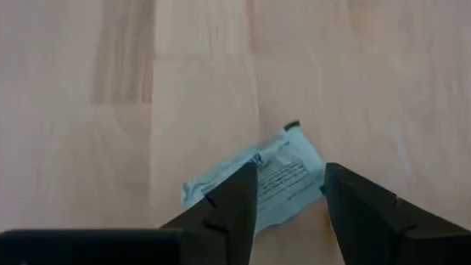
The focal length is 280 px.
> For the fingertips to meet the pale green Stevia packet @ (264, 178), what sideways, vertical and forward/back shift is required (meters)?
My fingers reach the pale green Stevia packet @ (264, 178) once I move 0.010 metres left, 0.003 metres down and 0.001 metres forward.
